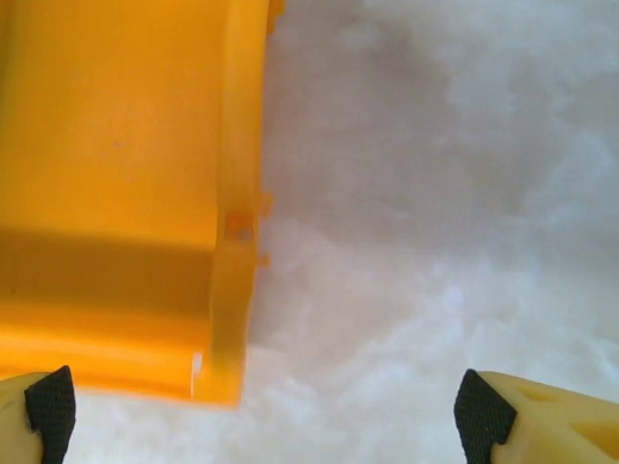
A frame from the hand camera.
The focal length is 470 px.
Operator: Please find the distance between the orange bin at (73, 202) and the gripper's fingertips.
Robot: 13 cm
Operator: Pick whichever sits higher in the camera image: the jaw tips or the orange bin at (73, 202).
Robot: the orange bin at (73, 202)
